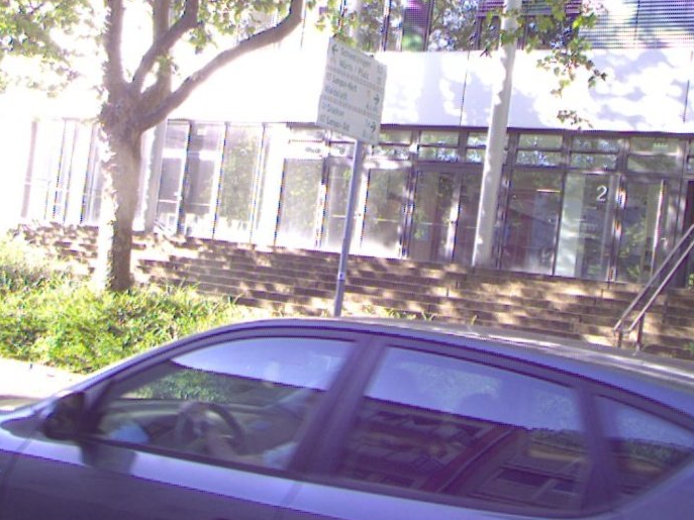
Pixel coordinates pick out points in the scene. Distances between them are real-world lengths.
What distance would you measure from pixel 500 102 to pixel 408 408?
16.3 metres

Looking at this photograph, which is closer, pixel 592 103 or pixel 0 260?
pixel 0 260

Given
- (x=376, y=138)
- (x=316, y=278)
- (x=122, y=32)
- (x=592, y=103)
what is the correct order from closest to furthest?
(x=376, y=138)
(x=122, y=32)
(x=316, y=278)
(x=592, y=103)

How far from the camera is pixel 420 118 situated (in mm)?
23703

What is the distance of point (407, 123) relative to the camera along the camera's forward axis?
78.0ft

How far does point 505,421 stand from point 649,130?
18.6m

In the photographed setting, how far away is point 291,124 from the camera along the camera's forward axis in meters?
25.8

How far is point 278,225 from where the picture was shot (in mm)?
25908

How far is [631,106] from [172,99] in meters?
12.3

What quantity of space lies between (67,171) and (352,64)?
81.1ft

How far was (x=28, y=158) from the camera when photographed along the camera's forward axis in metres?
30.7

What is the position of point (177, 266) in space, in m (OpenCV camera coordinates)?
(-3.45, 0.13, 20.16)

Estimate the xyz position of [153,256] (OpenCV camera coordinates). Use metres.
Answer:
(-4.08, -0.05, 20.95)

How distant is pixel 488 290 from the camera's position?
17434 millimetres

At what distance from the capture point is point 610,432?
244 cm

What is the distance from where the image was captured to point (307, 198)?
26.6m

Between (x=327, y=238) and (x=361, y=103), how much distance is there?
18231 mm

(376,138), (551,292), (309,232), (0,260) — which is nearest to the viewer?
(376,138)

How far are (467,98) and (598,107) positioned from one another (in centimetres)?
310

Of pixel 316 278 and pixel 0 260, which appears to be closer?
pixel 0 260

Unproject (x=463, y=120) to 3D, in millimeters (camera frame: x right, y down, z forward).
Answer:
(2691, -3089, 23159)

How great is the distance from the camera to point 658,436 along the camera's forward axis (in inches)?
97.4

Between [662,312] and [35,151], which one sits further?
[35,151]
